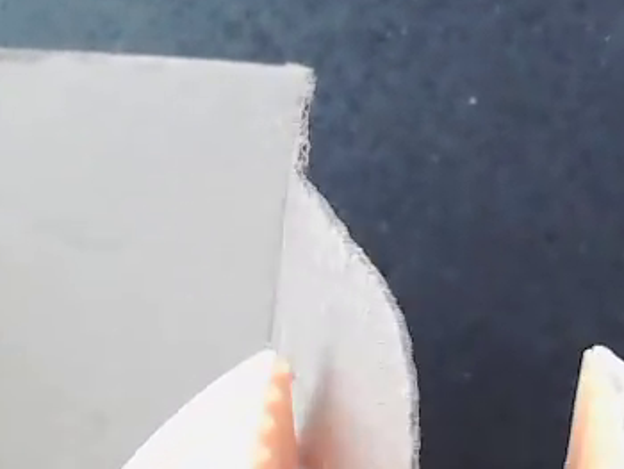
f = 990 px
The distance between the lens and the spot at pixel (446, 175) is 11.4 in.
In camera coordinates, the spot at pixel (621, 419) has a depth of 5.1 in.
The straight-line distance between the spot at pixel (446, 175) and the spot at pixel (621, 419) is 6.6 in.
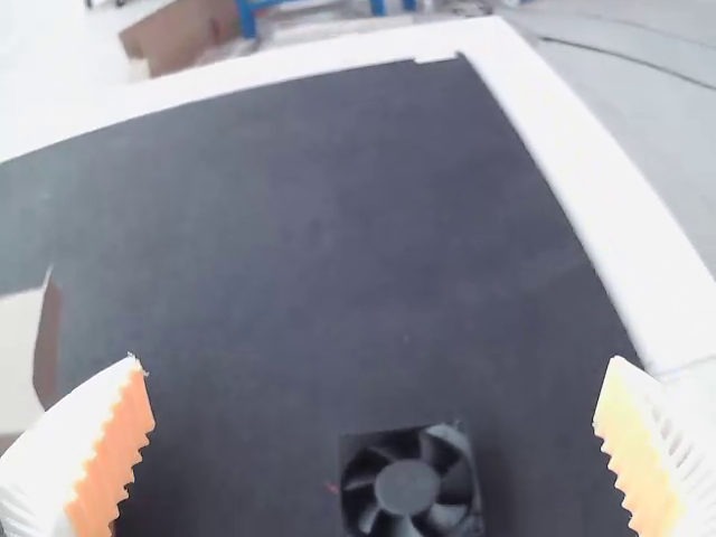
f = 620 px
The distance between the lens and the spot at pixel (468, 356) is 19.4 in.
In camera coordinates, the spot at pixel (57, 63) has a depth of 126.9 in.
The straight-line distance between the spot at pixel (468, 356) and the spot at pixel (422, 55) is 22.6 in.
